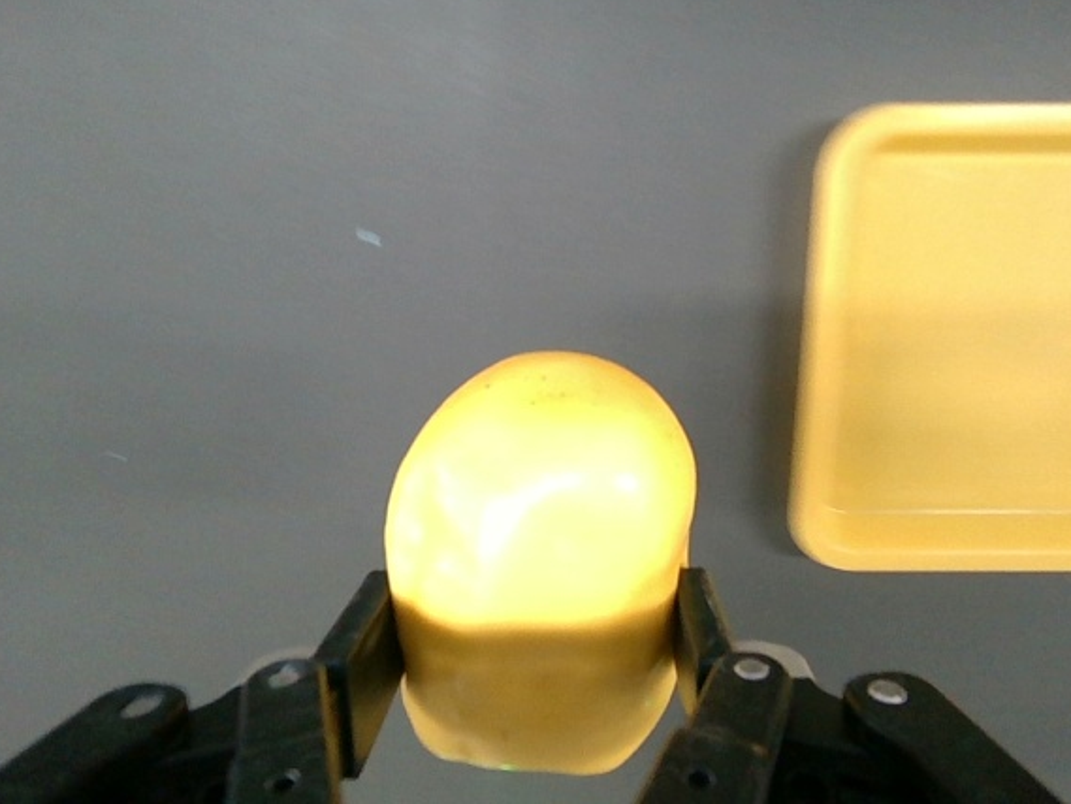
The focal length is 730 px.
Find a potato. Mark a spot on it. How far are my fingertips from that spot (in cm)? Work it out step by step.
Where the fingertips would meet: pixel (539, 636), depth ≈ 16.4 cm
Potato: pixel (543, 522), depth ≈ 13.9 cm
Ahead = object depth - fingertip depth = 13.9 - 16.4 = -2.5 cm
Right of the fingertips ≈ 0.2 cm
Down from the fingertips ≈ -3.1 cm
Distance = √(ahead² + right² + down²) = √((-2.5)² + 0.2² + (-3.1)²) = 4.0 cm
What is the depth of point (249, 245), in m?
0.418
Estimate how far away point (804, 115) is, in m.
0.392
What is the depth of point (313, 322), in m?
0.429
